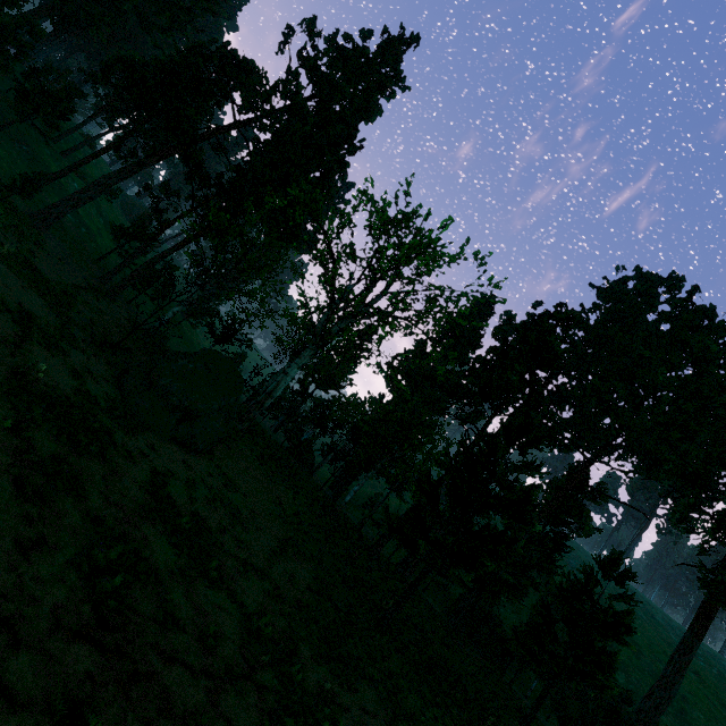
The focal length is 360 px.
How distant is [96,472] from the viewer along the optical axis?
1012cm

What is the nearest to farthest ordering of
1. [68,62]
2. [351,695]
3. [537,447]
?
[351,695], [537,447], [68,62]

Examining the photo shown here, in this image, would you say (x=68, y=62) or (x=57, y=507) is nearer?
(x=57, y=507)

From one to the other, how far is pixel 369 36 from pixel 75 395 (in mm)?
46540

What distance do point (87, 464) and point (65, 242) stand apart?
35089 millimetres

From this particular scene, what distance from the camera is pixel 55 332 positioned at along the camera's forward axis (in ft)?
49.7

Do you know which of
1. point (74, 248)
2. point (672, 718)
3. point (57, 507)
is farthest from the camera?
point (672, 718)

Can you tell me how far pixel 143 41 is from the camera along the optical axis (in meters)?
71.2

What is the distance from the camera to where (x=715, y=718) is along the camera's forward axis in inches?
1961

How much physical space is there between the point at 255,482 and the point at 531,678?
41.2 meters

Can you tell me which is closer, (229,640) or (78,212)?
(229,640)

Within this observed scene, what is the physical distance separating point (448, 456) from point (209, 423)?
1368cm

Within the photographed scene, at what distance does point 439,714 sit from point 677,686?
32.7 meters

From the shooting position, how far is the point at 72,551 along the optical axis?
289 inches

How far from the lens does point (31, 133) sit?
4162 cm

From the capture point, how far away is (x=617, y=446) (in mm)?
40969

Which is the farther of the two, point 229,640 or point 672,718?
point 672,718

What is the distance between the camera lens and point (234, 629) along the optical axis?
32.8 ft

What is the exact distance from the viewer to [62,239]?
34.4 meters

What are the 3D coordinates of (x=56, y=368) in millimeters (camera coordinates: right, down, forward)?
(-10698, 178, 12656)

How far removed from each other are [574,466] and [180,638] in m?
47.9

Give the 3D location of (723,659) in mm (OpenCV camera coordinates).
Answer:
(75592, 62259, 76188)

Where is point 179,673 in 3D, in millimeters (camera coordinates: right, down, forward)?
(-3653, 6186, 7238)
